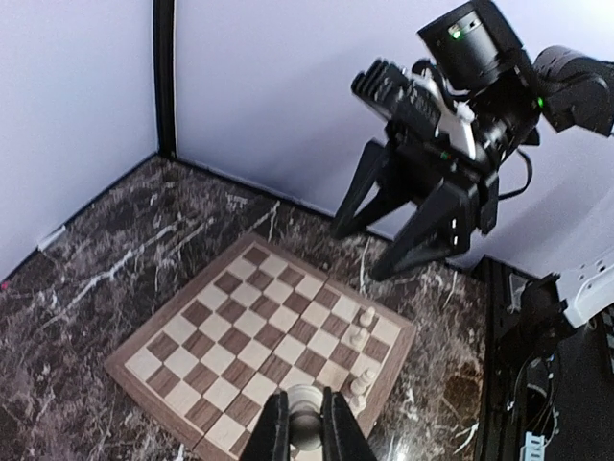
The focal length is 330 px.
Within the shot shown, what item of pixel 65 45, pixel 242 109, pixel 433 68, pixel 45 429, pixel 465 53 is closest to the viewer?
pixel 433 68

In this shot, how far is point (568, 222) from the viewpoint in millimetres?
468

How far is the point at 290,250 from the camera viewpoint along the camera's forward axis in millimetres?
519

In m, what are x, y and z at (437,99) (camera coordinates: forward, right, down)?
(0.163, 0.078, -0.074)

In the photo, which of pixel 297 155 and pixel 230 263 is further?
pixel 297 155

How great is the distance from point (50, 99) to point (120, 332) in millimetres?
368

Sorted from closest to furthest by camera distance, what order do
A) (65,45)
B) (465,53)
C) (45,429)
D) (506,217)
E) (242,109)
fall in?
1. (465,53)
2. (45,429)
3. (65,45)
4. (506,217)
5. (242,109)

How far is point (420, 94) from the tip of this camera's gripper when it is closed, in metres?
0.155

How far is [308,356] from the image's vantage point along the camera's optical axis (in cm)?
36.7

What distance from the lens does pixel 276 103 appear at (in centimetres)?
56.5

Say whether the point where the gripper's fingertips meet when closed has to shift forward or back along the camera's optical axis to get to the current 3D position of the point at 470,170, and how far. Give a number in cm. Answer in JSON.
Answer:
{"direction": "forward", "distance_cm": 10.3}

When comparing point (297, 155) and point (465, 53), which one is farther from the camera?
point (297, 155)

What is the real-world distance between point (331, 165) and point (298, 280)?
25.2cm

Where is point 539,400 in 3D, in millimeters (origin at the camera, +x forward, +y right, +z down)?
(365, 369, 257)

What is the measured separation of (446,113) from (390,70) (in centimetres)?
4.8

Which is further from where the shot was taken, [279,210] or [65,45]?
[279,210]

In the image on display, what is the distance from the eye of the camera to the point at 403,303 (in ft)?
1.555

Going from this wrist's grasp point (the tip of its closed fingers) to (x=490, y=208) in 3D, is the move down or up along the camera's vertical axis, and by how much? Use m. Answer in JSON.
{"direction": "up", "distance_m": 0.070}

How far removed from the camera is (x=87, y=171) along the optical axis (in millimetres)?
515

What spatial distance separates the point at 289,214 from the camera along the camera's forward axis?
1.896 feet

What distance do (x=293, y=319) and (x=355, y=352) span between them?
88 millimetres

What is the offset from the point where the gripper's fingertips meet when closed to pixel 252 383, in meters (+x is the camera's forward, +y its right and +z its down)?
(0.241, -0.053, 0.112)

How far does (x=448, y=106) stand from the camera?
0.170 m

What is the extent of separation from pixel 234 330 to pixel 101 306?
0.195 metres

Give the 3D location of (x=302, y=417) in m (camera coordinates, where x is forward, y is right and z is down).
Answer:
(0.080, 0.001, 0.050)

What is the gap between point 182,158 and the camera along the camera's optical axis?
0.738 m

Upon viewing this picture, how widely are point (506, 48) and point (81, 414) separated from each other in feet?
1.789
